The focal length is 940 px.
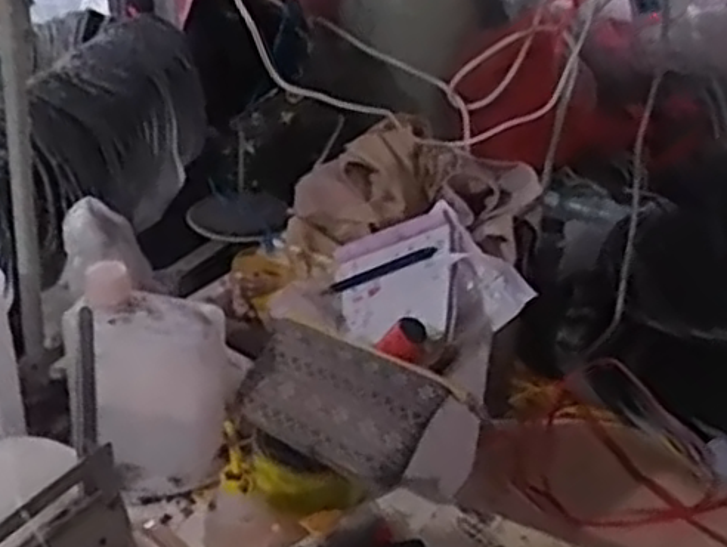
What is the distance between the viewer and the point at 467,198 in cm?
93.7

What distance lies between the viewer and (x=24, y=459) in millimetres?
455

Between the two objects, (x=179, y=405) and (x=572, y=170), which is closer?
(x=179, y=405)

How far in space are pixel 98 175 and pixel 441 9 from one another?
1.564ft

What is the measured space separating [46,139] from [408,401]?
1.763 feet

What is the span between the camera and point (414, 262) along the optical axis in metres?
0.876

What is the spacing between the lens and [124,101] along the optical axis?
1066 millimetres

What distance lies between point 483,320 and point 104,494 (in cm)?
48.5

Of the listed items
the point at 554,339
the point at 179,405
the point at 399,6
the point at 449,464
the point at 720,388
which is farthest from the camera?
the point at 399,6

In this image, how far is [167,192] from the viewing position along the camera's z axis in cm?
108.2

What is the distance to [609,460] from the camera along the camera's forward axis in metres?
0.995

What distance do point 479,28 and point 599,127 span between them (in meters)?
0.193

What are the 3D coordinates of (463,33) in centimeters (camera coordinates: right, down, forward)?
(12.6, -30.4, 117.4)

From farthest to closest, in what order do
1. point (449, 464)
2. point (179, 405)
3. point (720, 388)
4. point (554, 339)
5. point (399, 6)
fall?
point (399, 6) > point (554, 339) > point (720, 388) > point (449, 464) > point (179, 405)

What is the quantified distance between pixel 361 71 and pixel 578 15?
1.060 feet

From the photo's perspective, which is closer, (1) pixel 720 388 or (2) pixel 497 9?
(1) pixel 720 388

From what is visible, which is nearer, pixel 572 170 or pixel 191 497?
pixel 191 497

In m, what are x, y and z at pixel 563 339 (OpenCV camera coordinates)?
(0.238, 0.078, 1.109)

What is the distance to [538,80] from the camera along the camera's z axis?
111.1cm

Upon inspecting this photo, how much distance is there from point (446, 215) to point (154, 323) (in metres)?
0.301

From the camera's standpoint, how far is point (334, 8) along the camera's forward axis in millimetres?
1298

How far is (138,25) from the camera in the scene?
1.115 meters

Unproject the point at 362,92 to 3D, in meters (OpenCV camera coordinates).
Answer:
(-0.001, -0.247, 1.274)
